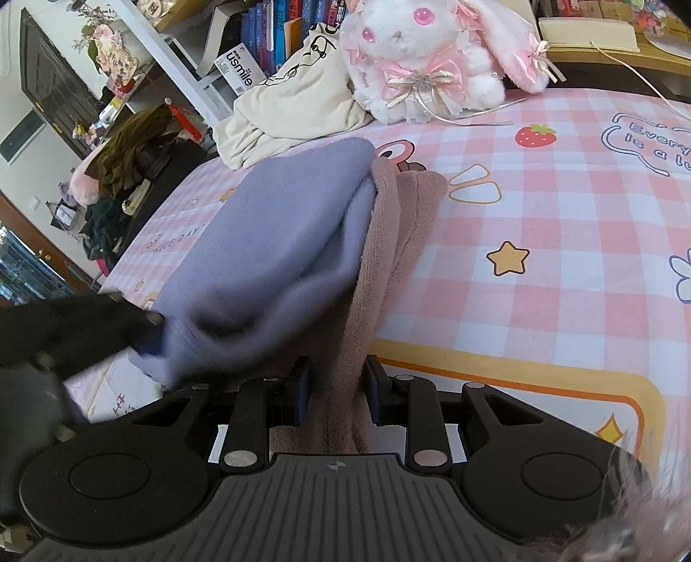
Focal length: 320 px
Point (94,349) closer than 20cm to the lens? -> yes
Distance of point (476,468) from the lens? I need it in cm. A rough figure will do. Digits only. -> 5
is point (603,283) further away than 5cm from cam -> yes
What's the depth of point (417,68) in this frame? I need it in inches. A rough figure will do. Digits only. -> 10
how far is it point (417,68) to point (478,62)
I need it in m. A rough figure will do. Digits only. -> 0.06
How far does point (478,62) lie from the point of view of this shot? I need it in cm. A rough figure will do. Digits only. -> 22
